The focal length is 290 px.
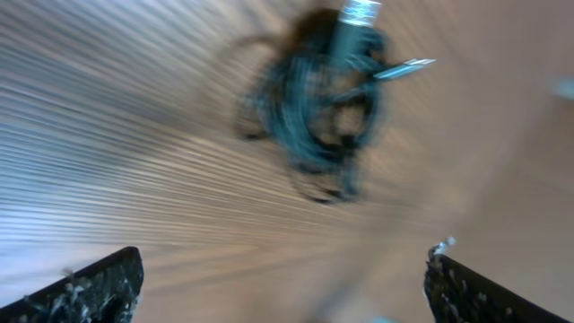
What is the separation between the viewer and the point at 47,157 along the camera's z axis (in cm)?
12.9

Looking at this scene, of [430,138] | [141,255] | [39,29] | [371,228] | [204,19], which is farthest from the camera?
[371,228]

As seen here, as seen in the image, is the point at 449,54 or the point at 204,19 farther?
the point at 449,54

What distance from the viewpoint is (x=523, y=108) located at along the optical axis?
598 millimetres

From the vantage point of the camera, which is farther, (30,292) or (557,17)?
(557,17)

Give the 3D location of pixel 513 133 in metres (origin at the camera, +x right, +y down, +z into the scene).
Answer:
(0.512, -0.066, 0.654)

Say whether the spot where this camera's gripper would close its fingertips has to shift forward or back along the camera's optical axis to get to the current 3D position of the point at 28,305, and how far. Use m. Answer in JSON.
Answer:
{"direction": "back", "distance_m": 0.037}

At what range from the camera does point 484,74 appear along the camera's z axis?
384 mm

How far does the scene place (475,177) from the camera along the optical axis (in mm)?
645

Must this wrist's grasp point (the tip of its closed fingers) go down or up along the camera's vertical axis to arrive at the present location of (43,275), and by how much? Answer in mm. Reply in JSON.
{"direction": "down", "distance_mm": 27}

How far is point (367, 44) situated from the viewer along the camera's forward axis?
18.5 cm

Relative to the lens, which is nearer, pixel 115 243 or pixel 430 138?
pixel 115 243

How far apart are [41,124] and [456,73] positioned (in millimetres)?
371

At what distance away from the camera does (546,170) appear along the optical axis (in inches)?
30.46

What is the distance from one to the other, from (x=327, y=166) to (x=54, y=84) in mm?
161

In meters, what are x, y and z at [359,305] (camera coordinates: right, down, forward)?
(0.146, 0.292, 0.591)

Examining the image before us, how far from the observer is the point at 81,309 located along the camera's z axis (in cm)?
6.8

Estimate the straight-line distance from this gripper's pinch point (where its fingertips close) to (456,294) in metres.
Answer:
0.050

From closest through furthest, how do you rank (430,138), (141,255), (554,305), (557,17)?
(141,255), (430,138), (557,17), (554,305)

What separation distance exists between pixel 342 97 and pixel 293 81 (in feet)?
0.182

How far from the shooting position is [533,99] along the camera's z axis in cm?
60.6

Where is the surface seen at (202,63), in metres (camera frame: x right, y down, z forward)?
(-0.044, -0.051, 0.149)

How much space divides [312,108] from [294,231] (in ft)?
0.465

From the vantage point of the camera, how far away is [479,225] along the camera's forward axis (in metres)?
0.838

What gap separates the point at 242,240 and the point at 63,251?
12.4cm

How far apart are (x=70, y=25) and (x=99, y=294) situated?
101 mm

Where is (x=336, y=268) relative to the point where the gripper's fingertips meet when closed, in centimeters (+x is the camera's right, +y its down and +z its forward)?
(7.0, 11.6, 31.6)
